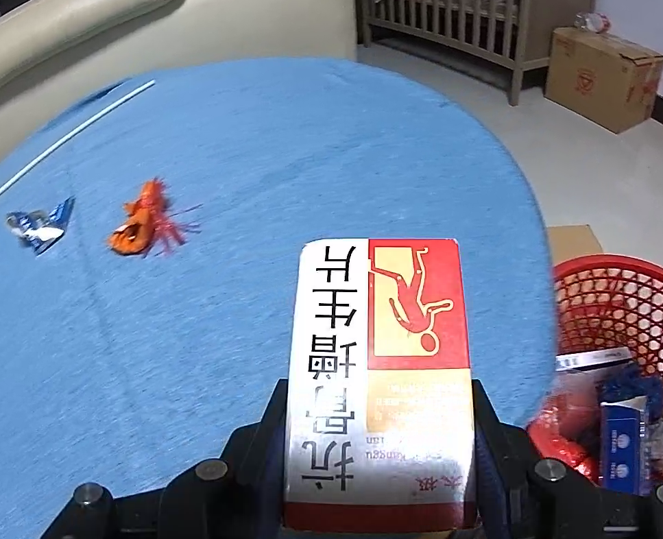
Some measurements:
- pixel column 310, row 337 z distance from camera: 10.0 centimetres.
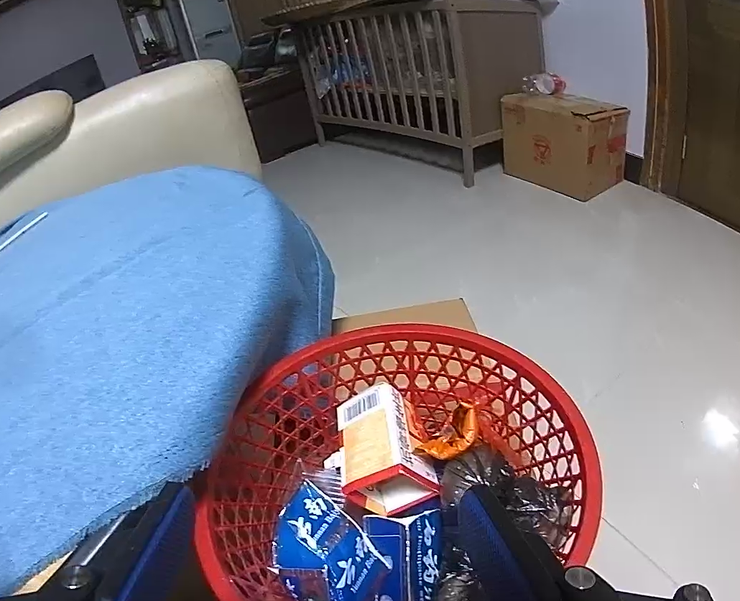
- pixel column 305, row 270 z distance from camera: 41.3 centimetres.
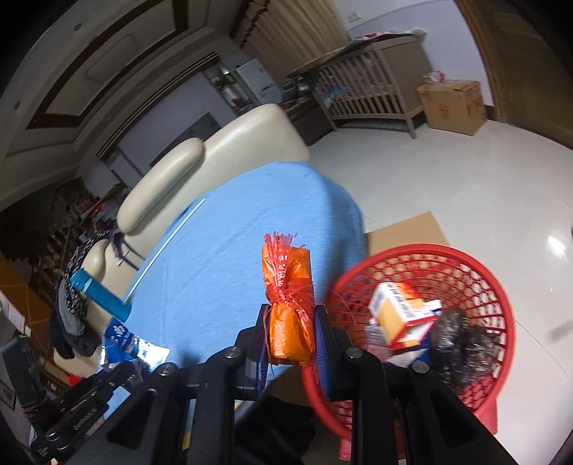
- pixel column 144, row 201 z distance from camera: 73.6 centimetres.
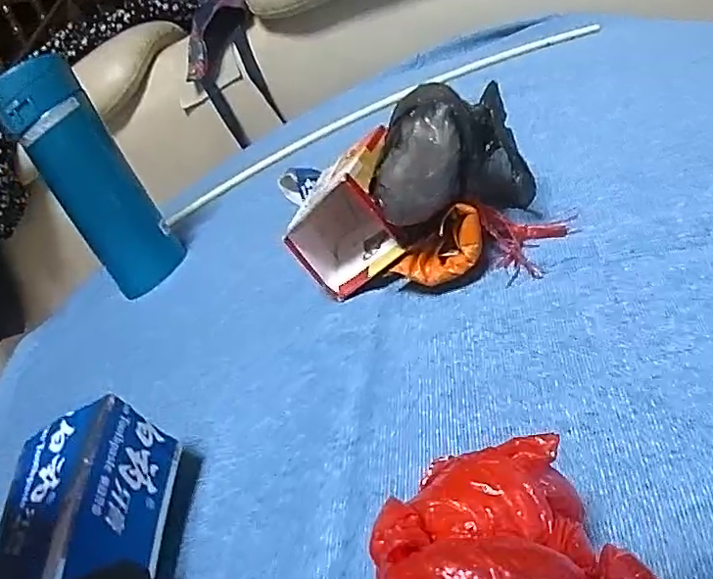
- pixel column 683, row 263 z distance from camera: 21.7 centimetres.
